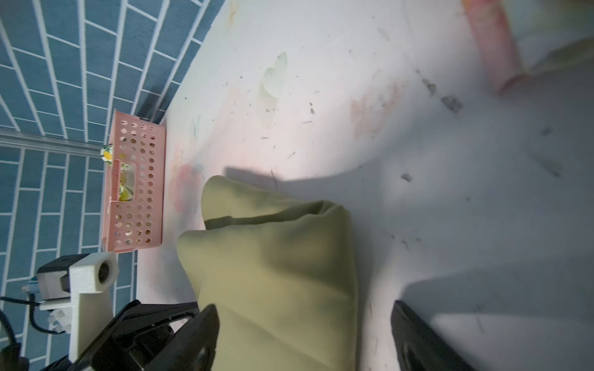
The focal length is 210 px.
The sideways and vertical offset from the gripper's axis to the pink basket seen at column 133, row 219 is 313 mm to the left and 129 mm down.
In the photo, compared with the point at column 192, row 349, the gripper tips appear higher.
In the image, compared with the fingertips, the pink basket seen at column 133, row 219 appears higher.
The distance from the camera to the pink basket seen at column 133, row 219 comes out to 391 mm.
